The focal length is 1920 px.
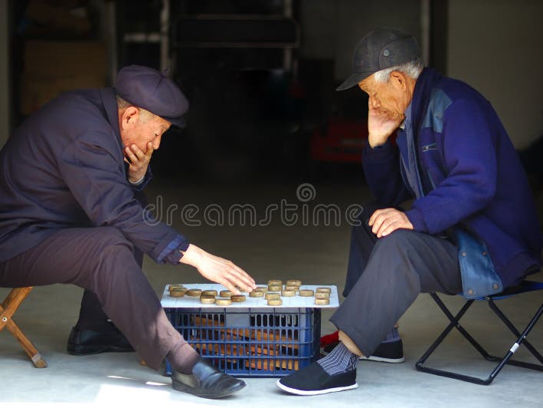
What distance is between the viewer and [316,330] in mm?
7267

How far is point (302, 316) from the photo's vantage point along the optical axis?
23.2ft

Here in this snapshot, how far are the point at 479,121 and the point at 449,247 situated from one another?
1.55ft

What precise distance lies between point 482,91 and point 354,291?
1504 cm

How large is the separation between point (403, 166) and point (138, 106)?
113 cm

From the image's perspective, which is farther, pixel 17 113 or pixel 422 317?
pixel 17 113

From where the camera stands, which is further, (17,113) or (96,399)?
(17,113)

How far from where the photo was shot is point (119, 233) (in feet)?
22.7

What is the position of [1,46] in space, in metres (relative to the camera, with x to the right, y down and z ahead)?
(-2.78, -1.62, 19.78)

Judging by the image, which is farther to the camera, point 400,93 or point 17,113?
point 17,113

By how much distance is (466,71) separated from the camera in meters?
21.8

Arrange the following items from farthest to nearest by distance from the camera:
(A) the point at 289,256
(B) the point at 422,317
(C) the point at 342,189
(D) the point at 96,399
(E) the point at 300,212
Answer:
(C) the point at 342,189 > (E) the point at 300,212 > (A) the point at 289,256 > (B) the point at 422,317 > (D) the point at 96,399

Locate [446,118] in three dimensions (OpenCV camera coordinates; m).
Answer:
(0.64, -0.31, 7.05)

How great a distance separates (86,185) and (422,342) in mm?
2095

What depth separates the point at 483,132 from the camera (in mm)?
6978

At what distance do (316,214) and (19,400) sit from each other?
10790 mm

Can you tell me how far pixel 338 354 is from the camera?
687cm

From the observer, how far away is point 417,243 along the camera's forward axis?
22.5 feet

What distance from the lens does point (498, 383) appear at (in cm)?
713

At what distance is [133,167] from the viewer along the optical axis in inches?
304

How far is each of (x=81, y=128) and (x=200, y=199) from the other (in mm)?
11729

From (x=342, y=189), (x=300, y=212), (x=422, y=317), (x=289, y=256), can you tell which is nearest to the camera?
(x=422, y=317)

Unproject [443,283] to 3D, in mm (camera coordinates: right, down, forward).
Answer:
(624, 288, 6984)
